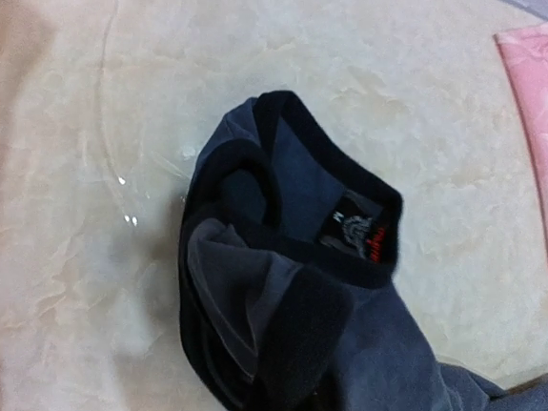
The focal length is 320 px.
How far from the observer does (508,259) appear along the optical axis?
22.4 cm

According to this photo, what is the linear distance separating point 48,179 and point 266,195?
12.3cm

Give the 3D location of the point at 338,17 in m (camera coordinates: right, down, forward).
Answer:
(0.044, -0.128, 0.193)

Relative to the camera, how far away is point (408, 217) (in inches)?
7.82

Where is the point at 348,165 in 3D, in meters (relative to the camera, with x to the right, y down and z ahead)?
(0.043, -0.023, 0.185)

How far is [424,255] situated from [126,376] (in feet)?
0.663

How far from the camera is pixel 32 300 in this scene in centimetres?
14.4

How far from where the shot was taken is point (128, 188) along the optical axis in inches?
6.31

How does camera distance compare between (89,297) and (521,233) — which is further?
(521,233)

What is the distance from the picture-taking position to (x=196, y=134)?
17.0 centimetres

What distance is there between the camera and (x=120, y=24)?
0.526 feet

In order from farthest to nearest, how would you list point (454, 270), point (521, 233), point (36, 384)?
point (521, 233) → point (454, 270) → point (36, 384)

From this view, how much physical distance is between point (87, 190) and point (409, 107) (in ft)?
0.681

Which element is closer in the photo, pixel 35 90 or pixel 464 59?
pixel 35 90

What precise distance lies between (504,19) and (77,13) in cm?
38.4

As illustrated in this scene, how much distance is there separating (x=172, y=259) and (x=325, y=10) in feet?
0.607

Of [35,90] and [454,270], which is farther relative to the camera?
[454,270]

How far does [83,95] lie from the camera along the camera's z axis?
0.509 feet

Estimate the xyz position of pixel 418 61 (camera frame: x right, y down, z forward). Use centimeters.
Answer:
(10.6, -10.7, 20.7)

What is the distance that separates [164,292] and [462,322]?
213mm

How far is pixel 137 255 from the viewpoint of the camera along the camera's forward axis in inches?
6.31

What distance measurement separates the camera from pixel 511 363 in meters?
0.227

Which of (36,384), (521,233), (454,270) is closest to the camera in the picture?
(36,384)
